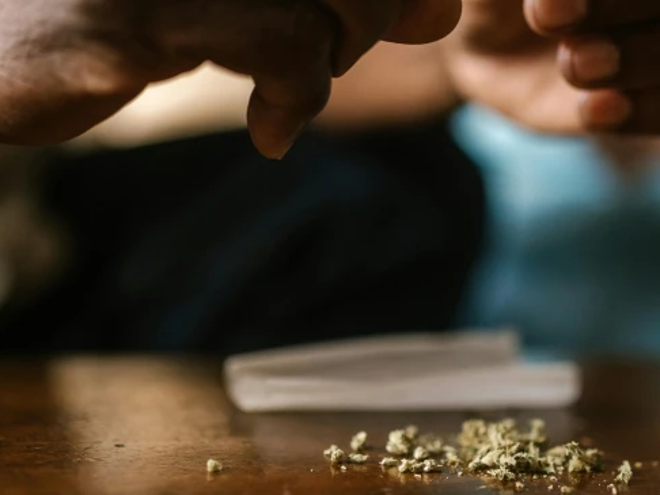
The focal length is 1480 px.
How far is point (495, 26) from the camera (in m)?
0.528
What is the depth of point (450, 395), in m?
0.471
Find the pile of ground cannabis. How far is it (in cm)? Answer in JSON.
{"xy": [484, 452], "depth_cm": 39.9}
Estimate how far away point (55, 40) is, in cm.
35.1
